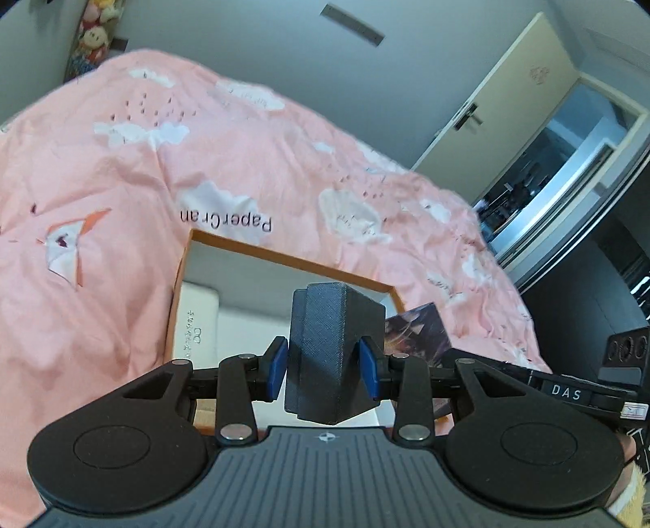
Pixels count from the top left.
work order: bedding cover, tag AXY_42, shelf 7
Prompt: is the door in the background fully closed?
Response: no, it's standing open.

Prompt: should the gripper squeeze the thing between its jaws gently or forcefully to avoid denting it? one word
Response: gently

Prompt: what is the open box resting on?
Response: the pink duvet

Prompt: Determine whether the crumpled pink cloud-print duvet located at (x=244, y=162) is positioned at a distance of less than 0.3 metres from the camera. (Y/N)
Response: N

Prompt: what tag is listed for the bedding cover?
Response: AXY_42

